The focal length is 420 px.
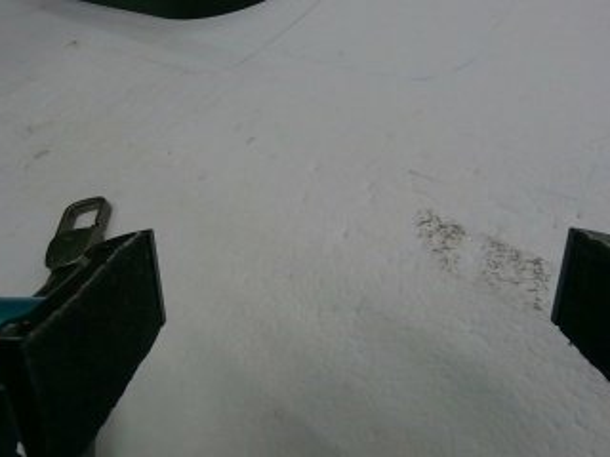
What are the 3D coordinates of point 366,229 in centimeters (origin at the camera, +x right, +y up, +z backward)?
(2.5, 0.0, -16.3)

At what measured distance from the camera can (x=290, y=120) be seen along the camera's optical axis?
0.216 metres

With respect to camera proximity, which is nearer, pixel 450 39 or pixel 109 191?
pixel 109 191

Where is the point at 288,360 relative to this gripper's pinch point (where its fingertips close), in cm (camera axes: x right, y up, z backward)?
(-1.6, -3.5, -2.3)

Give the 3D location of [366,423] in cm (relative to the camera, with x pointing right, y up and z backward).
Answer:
(1.8, -5.7, -11.9)

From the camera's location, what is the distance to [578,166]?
0.164 meters

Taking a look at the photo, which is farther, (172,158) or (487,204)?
(172,158)

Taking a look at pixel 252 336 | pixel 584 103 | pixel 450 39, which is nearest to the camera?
pixel 252 336

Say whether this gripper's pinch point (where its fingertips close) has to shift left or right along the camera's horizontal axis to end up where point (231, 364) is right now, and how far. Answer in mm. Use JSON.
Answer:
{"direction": "left", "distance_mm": 35}

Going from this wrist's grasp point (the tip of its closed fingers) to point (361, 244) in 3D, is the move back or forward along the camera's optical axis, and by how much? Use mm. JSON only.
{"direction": "forward", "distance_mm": 47}

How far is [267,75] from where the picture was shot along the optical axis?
0.249 meters

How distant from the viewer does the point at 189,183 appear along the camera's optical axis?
0.654 feet

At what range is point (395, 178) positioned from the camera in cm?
17.8

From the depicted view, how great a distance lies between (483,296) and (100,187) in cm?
18.3

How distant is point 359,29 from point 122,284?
0.243 metres

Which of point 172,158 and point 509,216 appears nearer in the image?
point 509,216

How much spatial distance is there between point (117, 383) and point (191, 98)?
20.6 cm

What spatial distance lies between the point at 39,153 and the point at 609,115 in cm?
29.4

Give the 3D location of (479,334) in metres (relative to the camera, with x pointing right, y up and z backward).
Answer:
(0.055, -0.033, -0.129)

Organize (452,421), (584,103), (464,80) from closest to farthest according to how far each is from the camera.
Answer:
1. (452,421)
2. (584,103)
3. (464,80)

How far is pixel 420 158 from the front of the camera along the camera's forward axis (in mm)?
182

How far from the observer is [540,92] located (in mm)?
197

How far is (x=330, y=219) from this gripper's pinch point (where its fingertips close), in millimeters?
59

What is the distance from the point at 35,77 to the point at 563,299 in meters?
0.358

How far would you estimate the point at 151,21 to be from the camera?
331 millimetres

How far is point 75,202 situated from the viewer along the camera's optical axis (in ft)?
0.647

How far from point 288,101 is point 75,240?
5.00 inches
